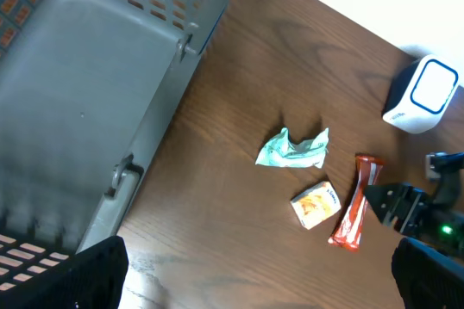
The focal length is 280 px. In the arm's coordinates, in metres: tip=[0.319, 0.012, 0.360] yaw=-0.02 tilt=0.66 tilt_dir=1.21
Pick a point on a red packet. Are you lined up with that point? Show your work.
Red packet: at (345, 237)
Where the gripper would land if it went straight down: (197, 209)
Gap right in the image ≈ 0.255 m
Gap up in the image ≈ -0.046 m
Image right, in the arm's axes = (cos(yaw), sin(yaw)) = (cos(-0.02), sin(-0.02)) = (1.000, -0.020)
Image up, in the arm's axes = (-sin(yaw), cos(yaw)) = (0.020, 1.000)
Move = gap right × image right + gap up × image up = 0.255 × (1.000, -0.020) + (-0.046) × (0.020, 1.000) = (0.254, -0.051) m
Target = tip + move = (0.319, 0.012) + (0.254, -0.051) = (0.573, -0.039) m
Length of the move = √(0.254² + (-0.051)²) = 0.259 m
Lined up (within 0.02 m)? 0.259 ≥ 0.02, so no
